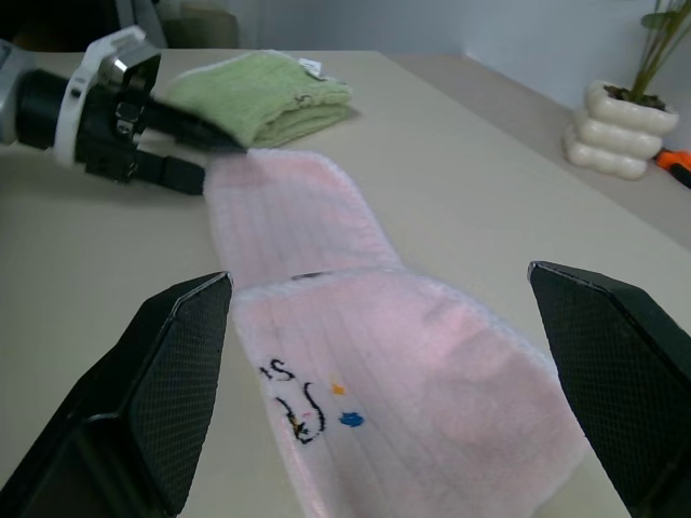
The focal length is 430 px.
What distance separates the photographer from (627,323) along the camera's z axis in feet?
0.221

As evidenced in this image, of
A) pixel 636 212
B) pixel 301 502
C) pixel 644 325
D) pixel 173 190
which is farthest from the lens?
pixel 636 212

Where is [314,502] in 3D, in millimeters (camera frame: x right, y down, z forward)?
(-12, 103, 179)

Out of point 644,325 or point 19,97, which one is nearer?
point 644,325

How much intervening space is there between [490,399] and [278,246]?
0.168 meters

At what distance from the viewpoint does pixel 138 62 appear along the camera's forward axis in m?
0.296

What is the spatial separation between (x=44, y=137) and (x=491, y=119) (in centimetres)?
50.2

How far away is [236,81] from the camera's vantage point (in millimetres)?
438

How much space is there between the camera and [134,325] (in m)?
0.069

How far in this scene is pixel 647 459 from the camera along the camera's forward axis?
63mm

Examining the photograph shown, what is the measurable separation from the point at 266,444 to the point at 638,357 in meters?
0.168

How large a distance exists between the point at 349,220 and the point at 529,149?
297 mm

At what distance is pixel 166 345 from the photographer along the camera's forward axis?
66 mm

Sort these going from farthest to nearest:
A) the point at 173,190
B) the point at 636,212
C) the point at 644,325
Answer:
the point at 636,212, the point at 173,190, the point at 644,325

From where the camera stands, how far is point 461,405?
0.208m

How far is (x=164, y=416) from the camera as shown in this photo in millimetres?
64

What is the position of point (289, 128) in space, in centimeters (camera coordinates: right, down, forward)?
(-5.3, -13.1, 43.2)

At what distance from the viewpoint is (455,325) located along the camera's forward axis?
23.4 cm

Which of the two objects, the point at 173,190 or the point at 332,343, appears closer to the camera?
the point at 332,343

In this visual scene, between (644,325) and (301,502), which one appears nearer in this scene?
(644,325)

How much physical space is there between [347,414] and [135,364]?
0.526ft

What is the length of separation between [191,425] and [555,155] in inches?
21.24

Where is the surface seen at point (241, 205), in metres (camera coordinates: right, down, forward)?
(-0.078, -0.041, 0.332)
